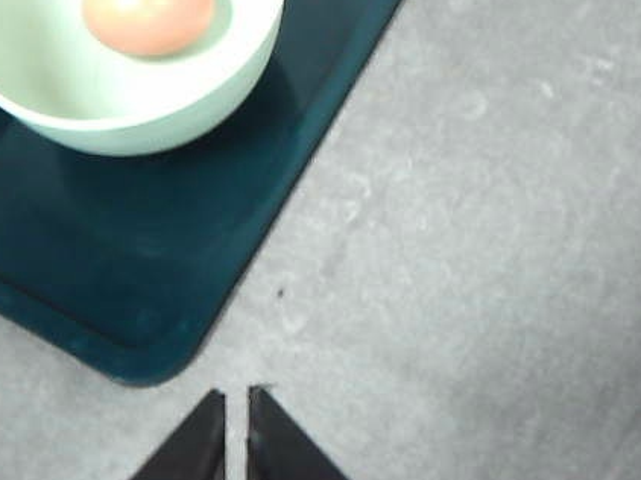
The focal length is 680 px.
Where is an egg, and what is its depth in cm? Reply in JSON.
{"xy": [149, 3], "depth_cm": 29.0}
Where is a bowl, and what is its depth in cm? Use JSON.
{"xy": [94, 99], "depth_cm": 31.2}
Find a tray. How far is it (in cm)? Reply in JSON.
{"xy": [116, 255], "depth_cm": 29.0}
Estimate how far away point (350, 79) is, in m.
0.31
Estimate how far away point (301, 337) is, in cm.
26.9
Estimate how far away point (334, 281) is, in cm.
27.6
